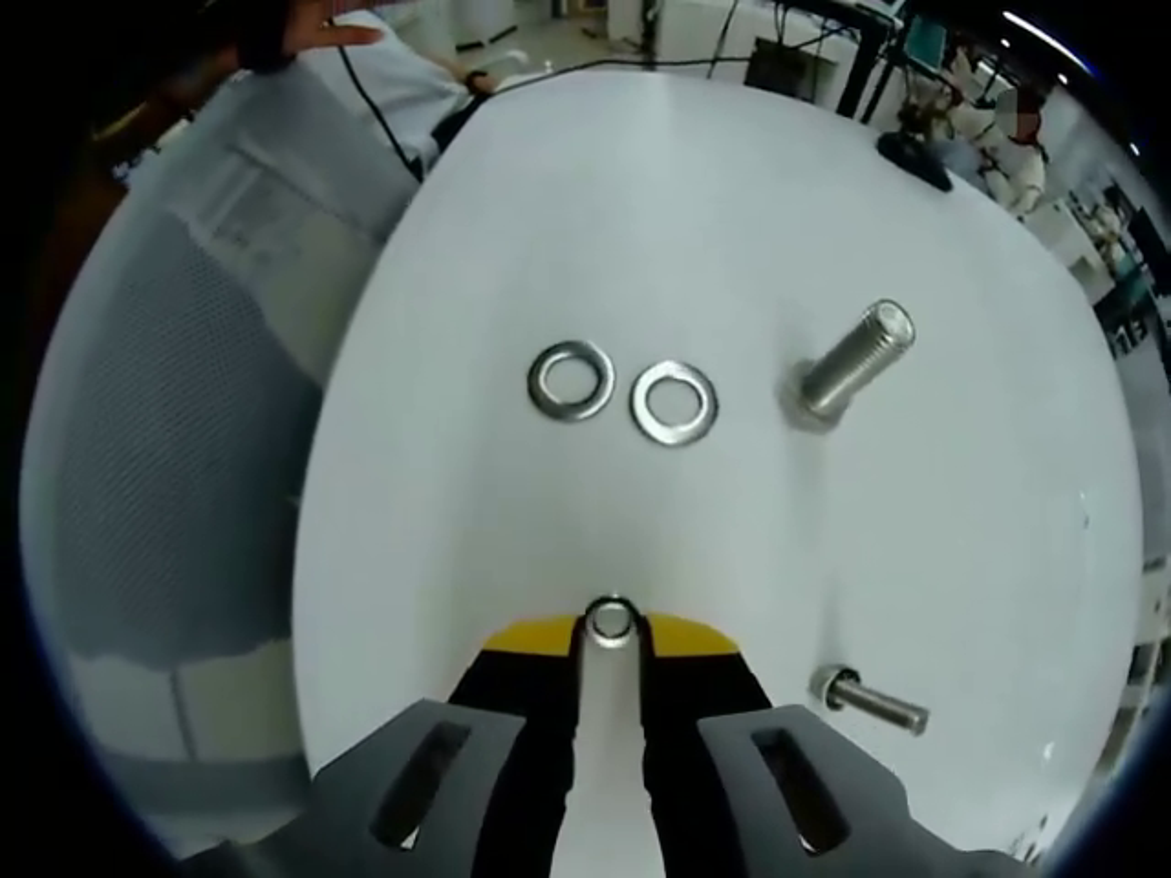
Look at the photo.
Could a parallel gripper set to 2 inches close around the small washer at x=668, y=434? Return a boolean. True
